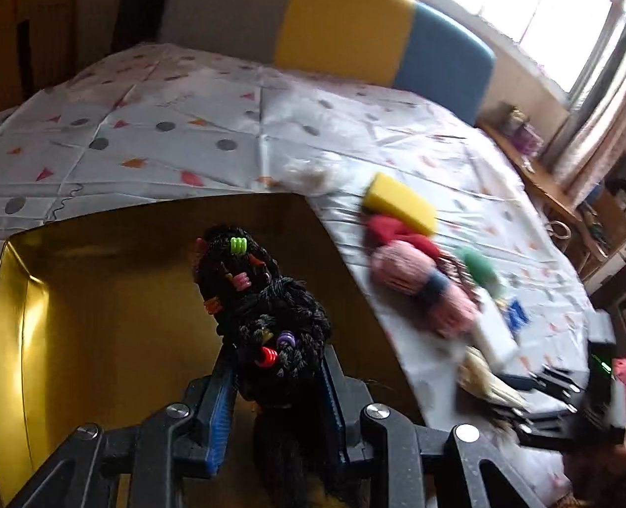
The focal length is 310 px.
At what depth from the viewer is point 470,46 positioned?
0.776 metres

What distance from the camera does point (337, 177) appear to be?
356 mm

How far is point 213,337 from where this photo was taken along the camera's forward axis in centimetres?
22.0

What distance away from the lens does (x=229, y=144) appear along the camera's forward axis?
385mm

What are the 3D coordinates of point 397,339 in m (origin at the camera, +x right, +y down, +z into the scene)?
(0.083, 0.081, 0.279)

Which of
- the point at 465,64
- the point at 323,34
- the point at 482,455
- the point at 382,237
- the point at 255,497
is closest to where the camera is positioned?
the point at 482,455

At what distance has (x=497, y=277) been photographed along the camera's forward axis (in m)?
0.369

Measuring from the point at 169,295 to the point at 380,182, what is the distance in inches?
11.48

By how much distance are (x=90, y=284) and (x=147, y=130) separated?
255mm

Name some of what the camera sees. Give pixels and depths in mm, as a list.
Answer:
- box [95, 313]: 195 mm

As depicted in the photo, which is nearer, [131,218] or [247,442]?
[247,442]

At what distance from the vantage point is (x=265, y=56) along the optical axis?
77.7 cm

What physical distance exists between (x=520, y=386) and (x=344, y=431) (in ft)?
1.045

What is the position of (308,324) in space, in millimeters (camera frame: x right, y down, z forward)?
(-2, 26, 113)

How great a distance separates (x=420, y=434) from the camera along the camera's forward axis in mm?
70

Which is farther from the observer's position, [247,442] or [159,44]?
[159,44]

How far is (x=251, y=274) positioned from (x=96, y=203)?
0.247 metres

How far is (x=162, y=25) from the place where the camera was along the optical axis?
653mm
